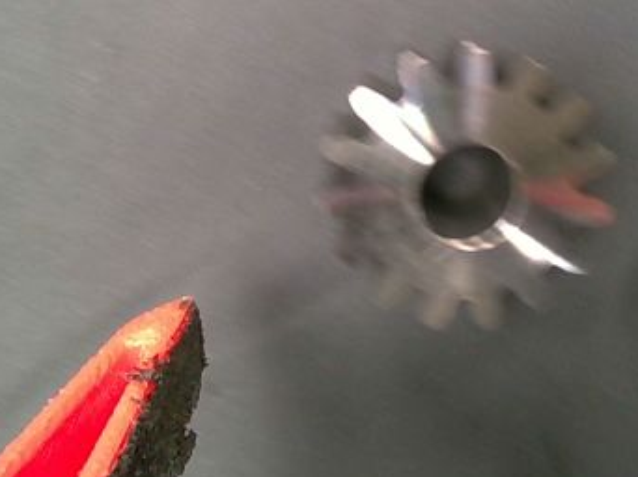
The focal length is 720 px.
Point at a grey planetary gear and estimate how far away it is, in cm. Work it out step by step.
Location: (456, 196)
Edges: (353, 264), (579, 99)
Size in the image = sqrt((579 - 353)**2 + (264 - 99)**2) = 280 px
Actual size ~ 4.1 cm
Depth = focal length * actual size / size in the image = 720 * 4.1 / 280 = 10.5 cm
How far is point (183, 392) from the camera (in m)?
0.088
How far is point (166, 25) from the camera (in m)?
0.121
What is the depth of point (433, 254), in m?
0.105
